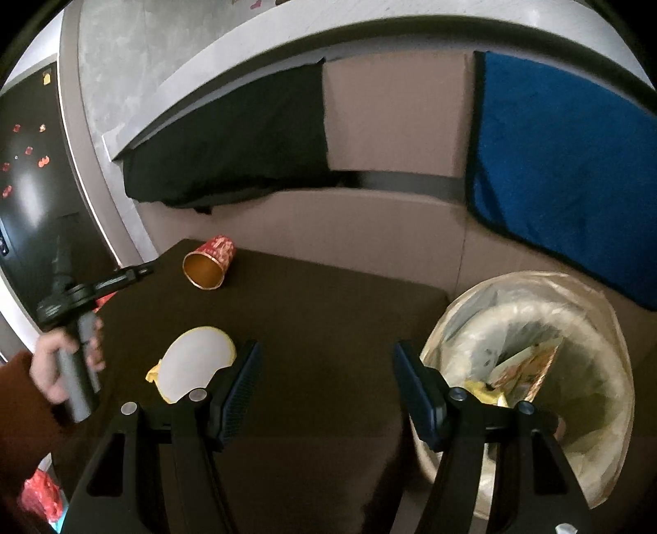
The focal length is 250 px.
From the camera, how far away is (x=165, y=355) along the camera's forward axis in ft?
0.827

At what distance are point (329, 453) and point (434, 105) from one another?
0.312 metres

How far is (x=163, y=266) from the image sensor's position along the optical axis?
1.521 feet

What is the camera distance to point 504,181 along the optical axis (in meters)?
0.175

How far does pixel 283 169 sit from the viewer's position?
28.7cm

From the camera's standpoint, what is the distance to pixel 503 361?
0.801 feet

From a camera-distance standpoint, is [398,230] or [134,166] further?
[134,166]

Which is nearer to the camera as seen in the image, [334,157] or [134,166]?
[334,157]

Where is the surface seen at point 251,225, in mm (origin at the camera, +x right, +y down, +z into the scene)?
(-127, -89, 407)

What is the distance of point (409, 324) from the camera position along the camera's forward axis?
26.3 cm

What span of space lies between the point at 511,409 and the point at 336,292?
0.267 metres

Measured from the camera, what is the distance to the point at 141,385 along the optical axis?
9.19 inches

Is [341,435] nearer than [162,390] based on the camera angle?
Yes

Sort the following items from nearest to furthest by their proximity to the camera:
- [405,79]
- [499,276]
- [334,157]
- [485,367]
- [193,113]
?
1. [405,79]
2. [485,367]
3. [499,276]
4. [334,157]
5. [193,113]

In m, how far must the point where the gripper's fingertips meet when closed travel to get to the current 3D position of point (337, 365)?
0.120

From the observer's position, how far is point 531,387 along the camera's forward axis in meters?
0.172

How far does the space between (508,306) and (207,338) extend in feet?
1.127

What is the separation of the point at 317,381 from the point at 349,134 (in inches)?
9.88

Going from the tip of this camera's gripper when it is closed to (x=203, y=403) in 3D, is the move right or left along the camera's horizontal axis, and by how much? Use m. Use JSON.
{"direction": "left", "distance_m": 0.041}

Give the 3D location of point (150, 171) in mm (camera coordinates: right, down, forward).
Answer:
(-394, -237, 424)

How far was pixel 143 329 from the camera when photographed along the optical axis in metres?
0.314

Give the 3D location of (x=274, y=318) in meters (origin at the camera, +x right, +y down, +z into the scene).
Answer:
(-0.064, 0.049, 0.301)

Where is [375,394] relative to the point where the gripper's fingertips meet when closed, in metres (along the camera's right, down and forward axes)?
(0.042, 0.068, 0.078)

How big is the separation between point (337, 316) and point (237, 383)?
0.215 m

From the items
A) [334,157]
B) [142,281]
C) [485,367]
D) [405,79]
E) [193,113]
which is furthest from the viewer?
[142,281]

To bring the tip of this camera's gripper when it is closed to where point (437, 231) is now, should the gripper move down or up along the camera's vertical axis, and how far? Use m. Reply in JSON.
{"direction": "up", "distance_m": 0.088}

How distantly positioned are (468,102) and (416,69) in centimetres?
5.5
